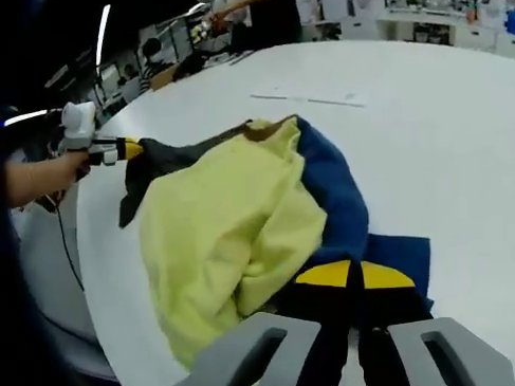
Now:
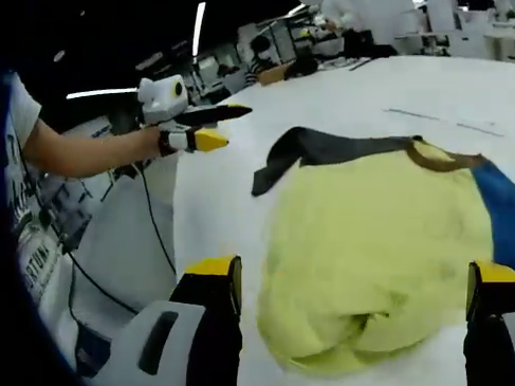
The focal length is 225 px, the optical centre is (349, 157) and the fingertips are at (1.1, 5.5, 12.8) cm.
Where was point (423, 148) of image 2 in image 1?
[254, 124]
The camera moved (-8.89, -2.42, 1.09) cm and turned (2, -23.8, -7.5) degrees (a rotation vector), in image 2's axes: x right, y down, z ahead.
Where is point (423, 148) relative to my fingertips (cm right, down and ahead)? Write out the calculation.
Same point in image 1: (254, 124)
Lens distortion: too large to triangulate
Depth ≈ 35.1 cm
Right of the camera ≈ 12.0 cm
Down from the camera ≈ -1.5 cm
From the fingertips = (right, down, depth) − fingertips = (12.0, -1.5, 35.1) − (1.1, 5.5, 12.8) = (10.9, -7.0, 22.3) cm
If I closed now, would that point be between the fingertips? no
